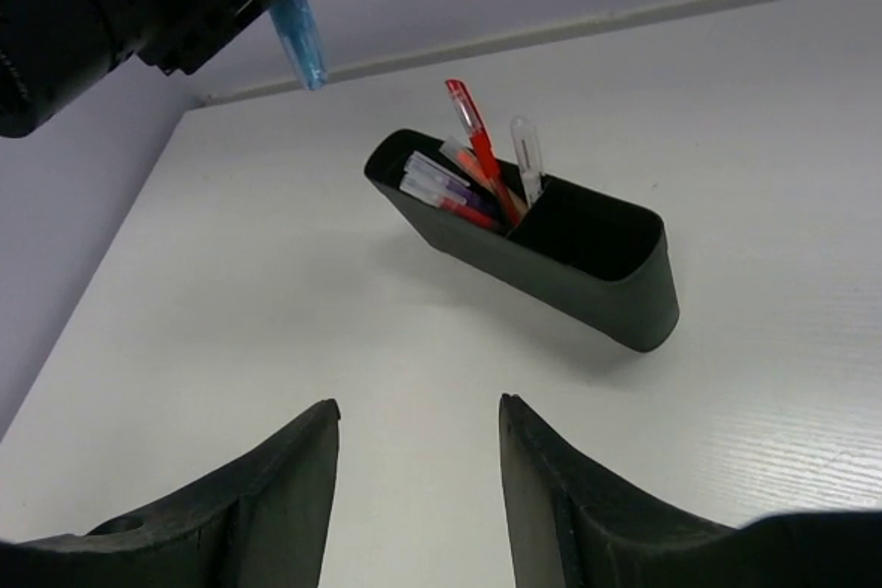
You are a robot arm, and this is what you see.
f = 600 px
Q: Please report the left/right offset of the red pen at (460, 96) from the gripper. Reply in plain English.
A: The arm's lateral step to align the jaws with the red pen at (460, 96) is 0.8 in right.
Q: Which way is the black tray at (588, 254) from the gripper, left or right? Reply in plain English.
A: With the gripper as reference, the black tray sits to the right.
Q: How far forward along the tool axis does the black tray sit relative to the gripper's fingertips? Reply in plain English.
A: The remaining forward travel before the fingers are even with the black tray is 8.5 in.
